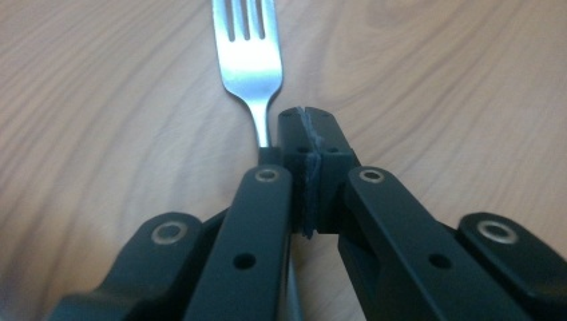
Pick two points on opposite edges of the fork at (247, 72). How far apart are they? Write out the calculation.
Actual size ≈ 2.2 cm
Edges: (223, 75), (281, 68)
Apparent size = √((281 − 223)² + (75 − 68)²) = 58 px
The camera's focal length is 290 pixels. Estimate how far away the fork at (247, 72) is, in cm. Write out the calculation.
Distance from the camera = focal length × actual size / apparent size = 290 × 2.2 / 58 = 11.0 cm
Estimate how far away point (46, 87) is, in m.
0.10
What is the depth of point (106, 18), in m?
0.11
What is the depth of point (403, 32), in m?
0.12
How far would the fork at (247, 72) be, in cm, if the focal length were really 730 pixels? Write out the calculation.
Distance from the camera = focal length × actual size / apparent size = 730 × 2.2 / 58 = 27.7 cm
